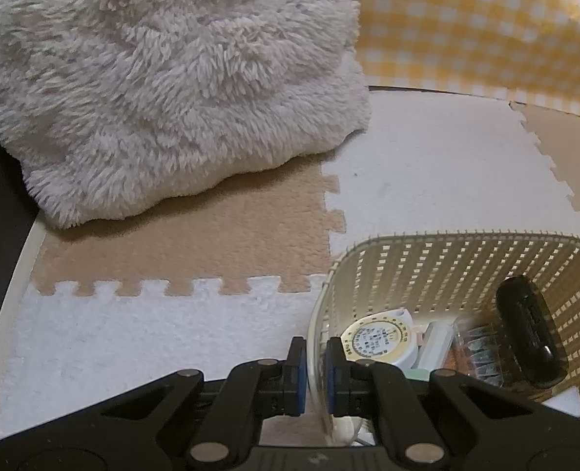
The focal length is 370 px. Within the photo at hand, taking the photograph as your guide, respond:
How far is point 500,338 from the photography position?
0.214m

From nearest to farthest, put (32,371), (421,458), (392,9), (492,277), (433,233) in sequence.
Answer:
1. (421,458)
2. (433,233)
3. (492,277)
4. (32,371)
5. (392,9)

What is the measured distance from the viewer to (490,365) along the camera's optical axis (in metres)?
0.204

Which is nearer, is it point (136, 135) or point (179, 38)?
point (179, 38)

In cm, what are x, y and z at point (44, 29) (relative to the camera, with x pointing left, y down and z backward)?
(17.1, -14.4, -17.8)

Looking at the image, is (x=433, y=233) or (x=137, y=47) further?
(x=137, y=47)

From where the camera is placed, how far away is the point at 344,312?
223mm

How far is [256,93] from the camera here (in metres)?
0.265

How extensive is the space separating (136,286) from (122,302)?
0.061 feet

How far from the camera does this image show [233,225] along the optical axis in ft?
1.042

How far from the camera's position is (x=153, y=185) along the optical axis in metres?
0.290

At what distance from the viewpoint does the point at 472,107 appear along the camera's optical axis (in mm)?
428

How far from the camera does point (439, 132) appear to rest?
1.287 feet

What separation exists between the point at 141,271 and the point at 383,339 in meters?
0.204

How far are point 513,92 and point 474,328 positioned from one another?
0.402m

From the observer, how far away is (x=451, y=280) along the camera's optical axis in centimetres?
20.9

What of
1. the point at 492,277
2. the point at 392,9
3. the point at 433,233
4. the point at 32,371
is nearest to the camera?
the point at 433,233

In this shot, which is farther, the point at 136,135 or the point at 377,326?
the point at 136,135

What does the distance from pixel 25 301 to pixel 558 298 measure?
1.475 ft

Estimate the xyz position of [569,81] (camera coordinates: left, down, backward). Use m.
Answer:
(-0.413, -0.246, -0.393)

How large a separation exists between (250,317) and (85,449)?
21.1 cm

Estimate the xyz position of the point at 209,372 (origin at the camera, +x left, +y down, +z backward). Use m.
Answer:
(0.058, 0.095, -0.239)

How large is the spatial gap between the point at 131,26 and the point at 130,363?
0.792ft
